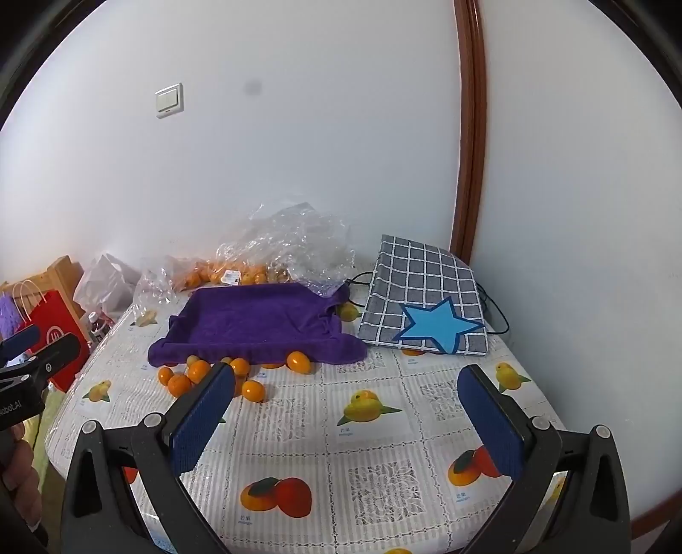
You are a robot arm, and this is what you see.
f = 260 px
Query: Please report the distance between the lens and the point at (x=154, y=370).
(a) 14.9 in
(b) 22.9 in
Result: (a)
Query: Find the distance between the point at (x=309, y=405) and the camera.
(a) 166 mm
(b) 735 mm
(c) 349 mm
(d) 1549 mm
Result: (c)
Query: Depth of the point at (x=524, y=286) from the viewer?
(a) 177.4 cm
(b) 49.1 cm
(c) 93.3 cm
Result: (b)
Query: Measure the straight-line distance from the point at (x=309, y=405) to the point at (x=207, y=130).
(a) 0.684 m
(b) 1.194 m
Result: (a)
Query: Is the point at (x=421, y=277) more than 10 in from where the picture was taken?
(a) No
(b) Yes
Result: (b)
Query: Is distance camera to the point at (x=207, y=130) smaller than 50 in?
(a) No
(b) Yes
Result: (b)
